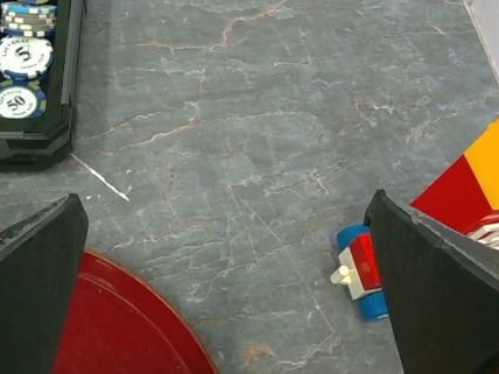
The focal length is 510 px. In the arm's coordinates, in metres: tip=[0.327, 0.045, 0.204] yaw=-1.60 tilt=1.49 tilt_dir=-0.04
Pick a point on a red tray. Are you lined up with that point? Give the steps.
Red tray: pixel (129, 345)
Spot straight below the gripper: (177, 351)
Gap right in the picture ≈ -0.028 m
Gap up in the picture ≈ 0.003 m
Picture right, in the arm's axes = (cos(yaw), sin(yaw)) = (cos(-1.60), sin(-1.60)) = (-0.029, -1.000)
Picture up, in the arm's axes = (-sin(yaw), cos(yaw)) = (1.000, -0.029)
Move = gap right · picture right + gap up · picture up = -0.028 · (-0.029, -1.000) + 0.003 · (1.000, -0.029) = (0.004, 0.028) m
Target = tip + move = (0.327, 0.045) + (0.004, 0.028) = (0.331, 0.073) m
Length of the move = √(0.004² + 0.028²) = 0.028 m
Lined up (within 0.02 m)? 0.028 ≥ 0.02, so no
